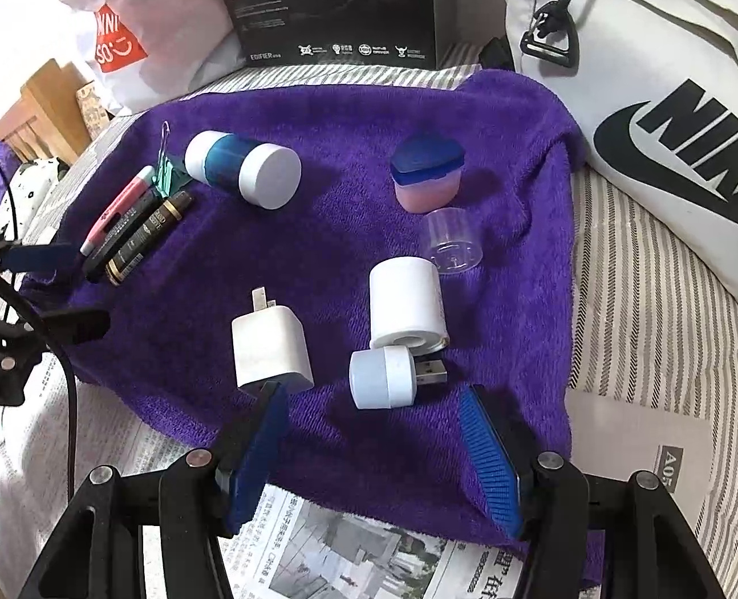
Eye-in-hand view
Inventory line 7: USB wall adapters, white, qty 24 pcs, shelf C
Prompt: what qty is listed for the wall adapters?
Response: 24 pcs

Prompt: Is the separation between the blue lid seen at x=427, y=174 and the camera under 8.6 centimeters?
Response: no

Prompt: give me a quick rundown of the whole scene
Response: A purple towel is spread over a striped cloth and some newspaper, with small items on it such as pens, a charger and a few little containers. Black gripper jaws with blue pads reach in from the bottom. Bags and a dark box sit around the back and right side.

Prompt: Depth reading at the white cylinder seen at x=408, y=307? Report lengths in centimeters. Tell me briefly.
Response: Depth: 12.4 centimeters.

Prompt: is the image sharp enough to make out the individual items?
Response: Yes, it's a bit grainy but the items are easy to make out.

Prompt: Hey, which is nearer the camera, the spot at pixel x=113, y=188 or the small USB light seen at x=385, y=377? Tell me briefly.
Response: It looks like the small USB light seen at x=385, y=377 is nearer.

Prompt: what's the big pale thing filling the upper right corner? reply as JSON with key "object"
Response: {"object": "white Nike bag"}

